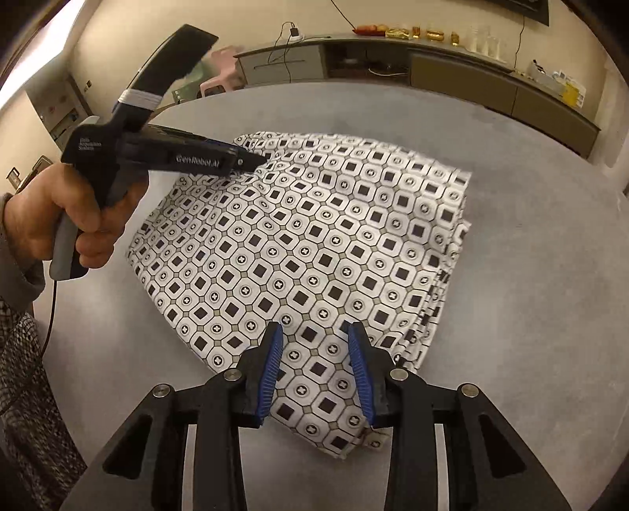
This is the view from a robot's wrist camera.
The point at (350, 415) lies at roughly 13 cm from the camera.
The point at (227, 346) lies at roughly 15 cm from the camera.
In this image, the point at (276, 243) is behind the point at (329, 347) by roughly 3 cm.
